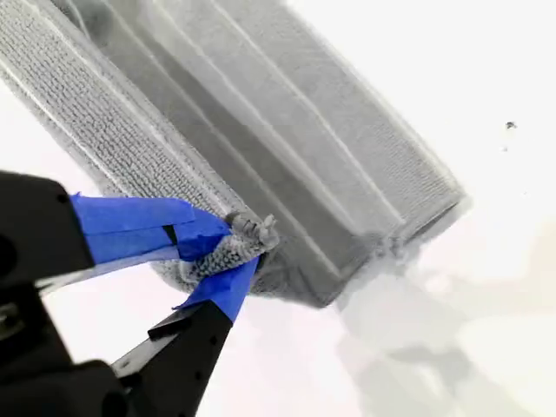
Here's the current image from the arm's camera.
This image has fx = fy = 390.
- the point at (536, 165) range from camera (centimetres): 16
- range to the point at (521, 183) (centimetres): 17
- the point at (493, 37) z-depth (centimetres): 16
